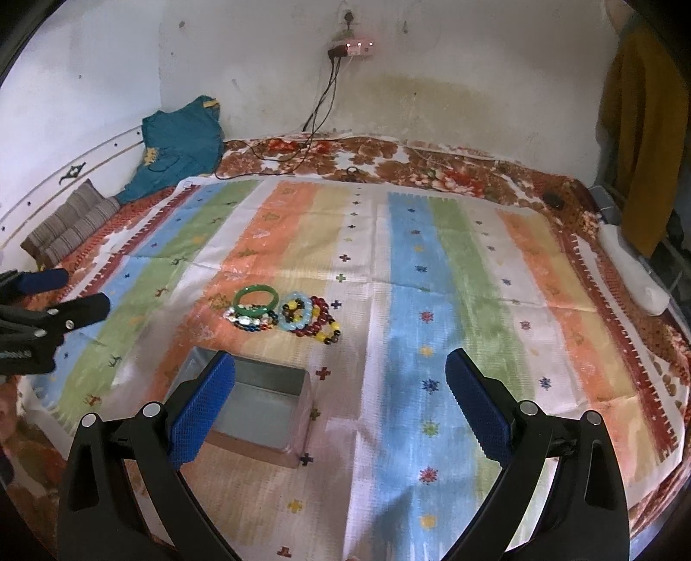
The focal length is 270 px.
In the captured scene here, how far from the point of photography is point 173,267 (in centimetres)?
45.1

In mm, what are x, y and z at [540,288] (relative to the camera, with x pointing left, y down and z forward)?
(-413, 13, 450)

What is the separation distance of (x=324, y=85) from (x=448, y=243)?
0.79 metres

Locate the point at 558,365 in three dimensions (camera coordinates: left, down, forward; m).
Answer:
(-0.348, 0.135, 0.312)

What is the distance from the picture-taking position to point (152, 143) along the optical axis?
82.5cm

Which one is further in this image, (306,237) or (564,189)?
(564,189)

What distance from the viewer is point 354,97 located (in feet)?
2.75

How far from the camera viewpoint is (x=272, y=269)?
46.3cm

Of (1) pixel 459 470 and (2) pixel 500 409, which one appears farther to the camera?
(1) pixel 459 470

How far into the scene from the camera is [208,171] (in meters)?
0.82

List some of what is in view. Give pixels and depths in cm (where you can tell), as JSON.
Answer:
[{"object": "empty grey metal tin", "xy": [258, 408], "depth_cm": 27.4}, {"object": "pale blue bead bracelet", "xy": [296, 311]}, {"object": "green bangle", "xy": [255, 299]}]

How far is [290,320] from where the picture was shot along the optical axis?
0.37 m

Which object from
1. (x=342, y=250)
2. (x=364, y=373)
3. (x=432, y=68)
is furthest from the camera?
(x=432, y=68)

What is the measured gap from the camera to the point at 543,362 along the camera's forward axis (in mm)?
319

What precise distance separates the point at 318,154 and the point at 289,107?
0.28 metres

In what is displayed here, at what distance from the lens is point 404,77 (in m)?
0.75

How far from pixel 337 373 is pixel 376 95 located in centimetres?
96.9

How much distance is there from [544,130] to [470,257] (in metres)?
0.82
